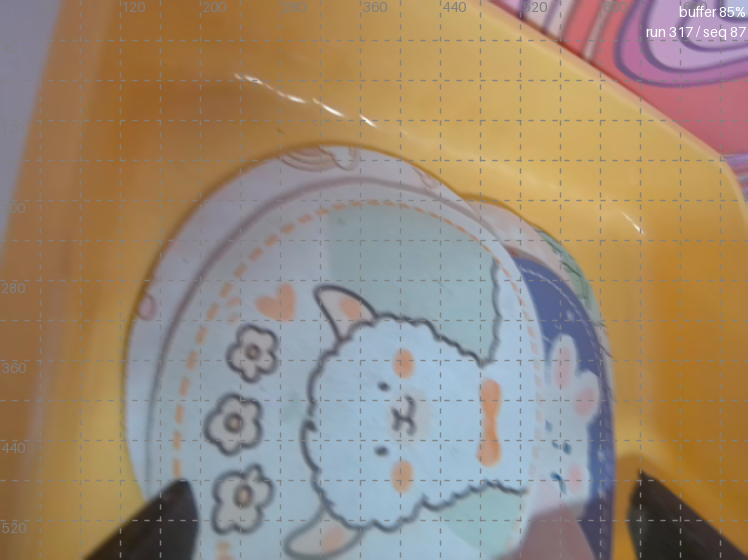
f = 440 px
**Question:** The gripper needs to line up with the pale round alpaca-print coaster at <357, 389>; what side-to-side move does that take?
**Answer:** Left 0.8 inches

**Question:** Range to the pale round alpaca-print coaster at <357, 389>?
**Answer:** Around 6.9 inches

